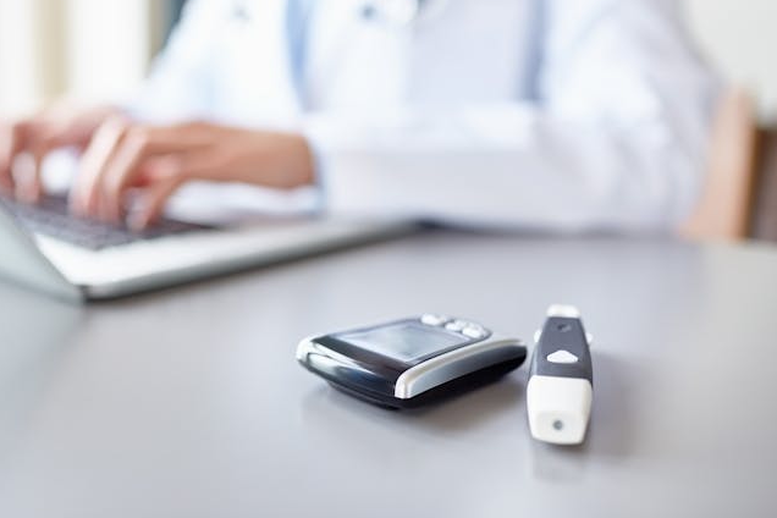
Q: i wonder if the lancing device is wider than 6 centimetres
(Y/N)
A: N
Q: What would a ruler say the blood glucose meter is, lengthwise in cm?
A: Roughly 8.8 centimetres.
